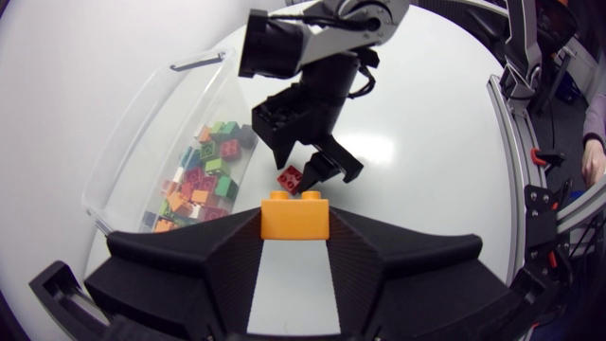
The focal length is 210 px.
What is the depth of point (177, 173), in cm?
18.9
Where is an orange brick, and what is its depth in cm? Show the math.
Pixel: (294, 210)
Endpoints: (294, 199), (294, 240)
Span in the image = 240 − 199 = 41 px
Real span ≈ 1.9 cm
Distance = focal length × real span / span in the image = 210 × 1.9 / 41 = 9.7 cm
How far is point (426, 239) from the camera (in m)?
0.049
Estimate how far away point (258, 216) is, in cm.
9.1
